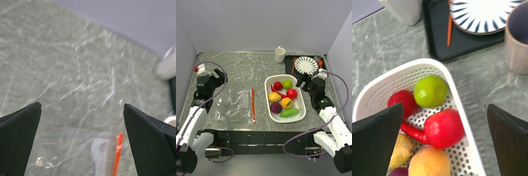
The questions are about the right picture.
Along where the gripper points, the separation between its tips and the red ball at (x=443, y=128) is 0.030m.
